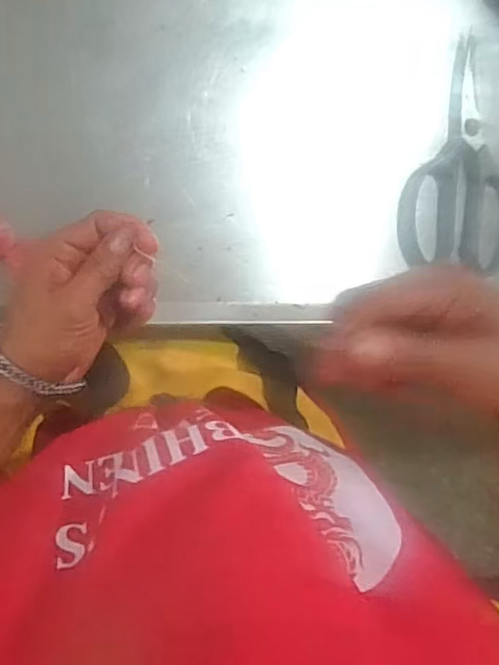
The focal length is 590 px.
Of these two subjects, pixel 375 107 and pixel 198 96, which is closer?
pixel 198 96

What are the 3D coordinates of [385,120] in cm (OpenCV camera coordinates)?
(11.5, -18.2, 51.2)

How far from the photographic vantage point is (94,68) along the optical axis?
43.2cm

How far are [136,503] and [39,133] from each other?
319 millimetres

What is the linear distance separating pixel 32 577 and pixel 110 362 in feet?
0.692

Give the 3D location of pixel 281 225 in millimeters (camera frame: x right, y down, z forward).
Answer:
(26, -88, 489)

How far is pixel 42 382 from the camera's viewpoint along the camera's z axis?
0.342 m

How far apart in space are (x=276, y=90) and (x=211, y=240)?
136 mm

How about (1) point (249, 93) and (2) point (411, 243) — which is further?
(2) point (411, 243)

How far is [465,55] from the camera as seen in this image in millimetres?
530

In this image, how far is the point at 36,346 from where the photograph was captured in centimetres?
33.7

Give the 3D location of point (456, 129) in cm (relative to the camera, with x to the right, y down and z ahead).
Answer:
(17.6, -17.5, 52.2)

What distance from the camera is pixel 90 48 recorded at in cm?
43.0

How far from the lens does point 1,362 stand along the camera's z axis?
0.332 metres

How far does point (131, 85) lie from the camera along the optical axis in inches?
17.35

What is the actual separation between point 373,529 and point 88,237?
22.5 centimetres

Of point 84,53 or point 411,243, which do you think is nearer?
point 84,53

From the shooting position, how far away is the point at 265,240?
0.485m

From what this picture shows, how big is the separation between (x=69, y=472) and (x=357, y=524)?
0.130m

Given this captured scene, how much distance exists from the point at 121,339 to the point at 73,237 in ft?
0.227

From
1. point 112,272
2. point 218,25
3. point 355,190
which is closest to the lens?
point 112,272

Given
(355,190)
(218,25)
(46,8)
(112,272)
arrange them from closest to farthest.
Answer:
(112,272)
(46,8)
(218,25)
(355,190)

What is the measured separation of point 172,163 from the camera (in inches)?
17.93
